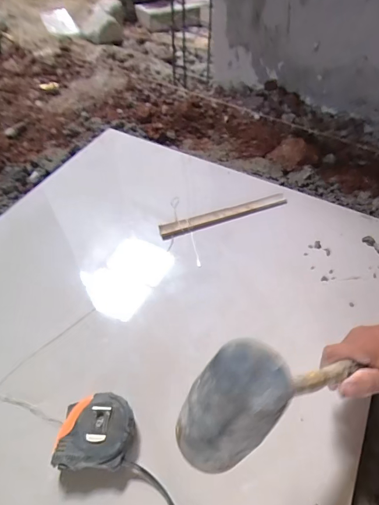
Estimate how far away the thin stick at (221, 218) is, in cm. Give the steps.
Endpoints: (159, 233), (286, 200)
Real size ≈ 22.0 cm
Size in pixels = √((286 − 159)² + (233 − 200)²) = 131 px
Focal length ≈ 360 px
Depth = focal length × real size / size in pixels = 360 × 22.0 / 131 = 60.5 cm
